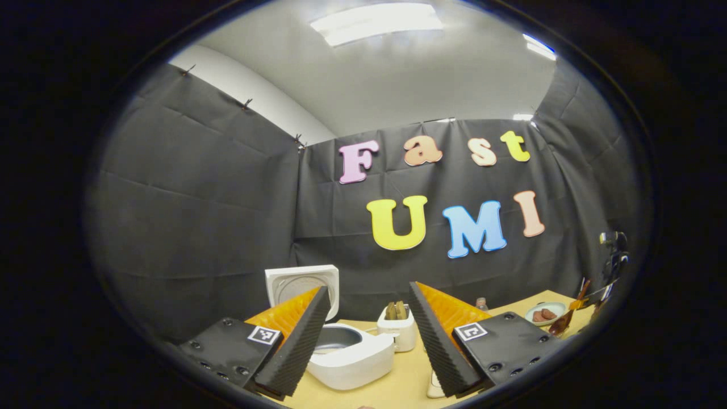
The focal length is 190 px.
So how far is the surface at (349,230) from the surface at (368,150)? ~658 millimetres
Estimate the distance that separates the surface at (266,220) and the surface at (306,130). Just about 2050 millimetres.
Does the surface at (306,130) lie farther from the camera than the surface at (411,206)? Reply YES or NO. YES
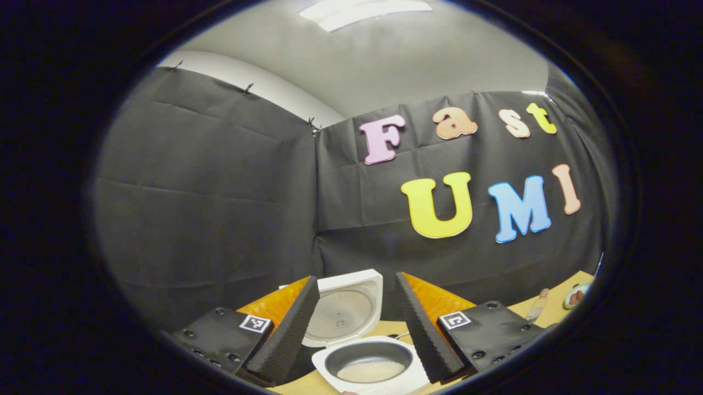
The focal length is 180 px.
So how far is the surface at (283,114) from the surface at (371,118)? ~630 millimetres
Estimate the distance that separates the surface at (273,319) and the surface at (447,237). Just about 806 millimetres.
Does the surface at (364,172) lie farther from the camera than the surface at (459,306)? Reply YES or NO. YES
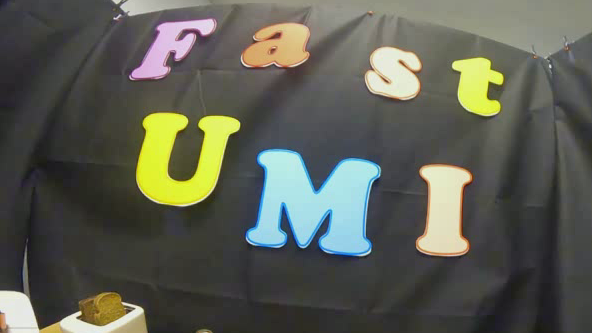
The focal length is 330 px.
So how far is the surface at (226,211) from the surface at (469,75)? ~966 millimetres
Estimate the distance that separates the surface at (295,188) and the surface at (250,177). Just about 133 millimetres.
